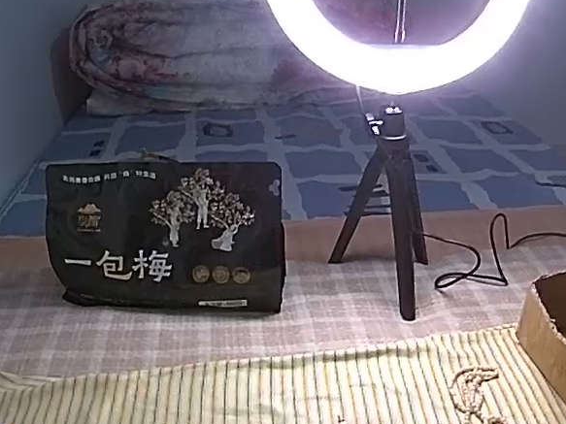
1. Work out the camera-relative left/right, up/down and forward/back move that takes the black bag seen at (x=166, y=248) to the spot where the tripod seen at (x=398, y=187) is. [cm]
right 22.6, up 6.0, back 0.5
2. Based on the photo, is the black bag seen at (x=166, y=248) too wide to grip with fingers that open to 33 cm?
No.
